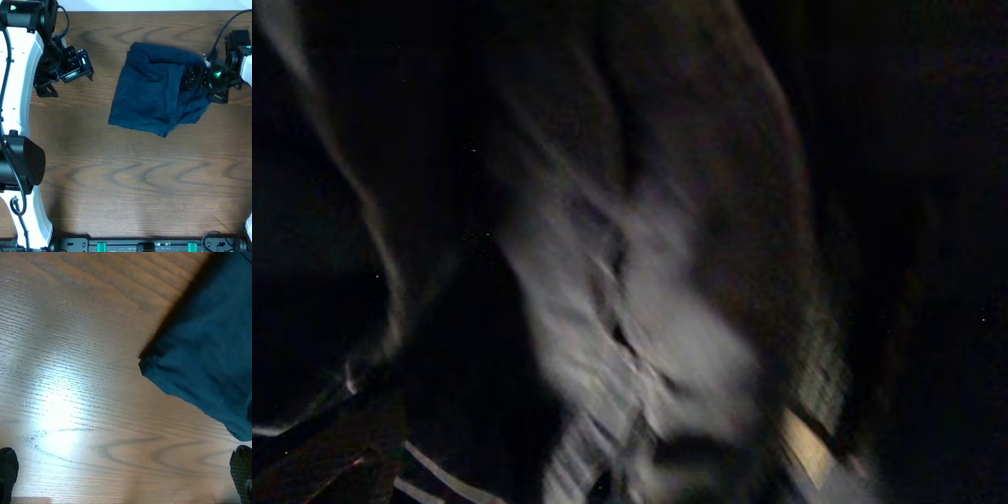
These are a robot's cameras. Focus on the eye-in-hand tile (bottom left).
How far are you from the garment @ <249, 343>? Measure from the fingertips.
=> 0.280 m
